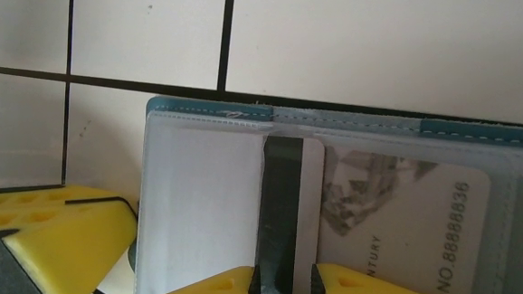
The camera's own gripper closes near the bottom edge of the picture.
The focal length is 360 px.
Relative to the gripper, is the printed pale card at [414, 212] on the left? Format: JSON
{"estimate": false}
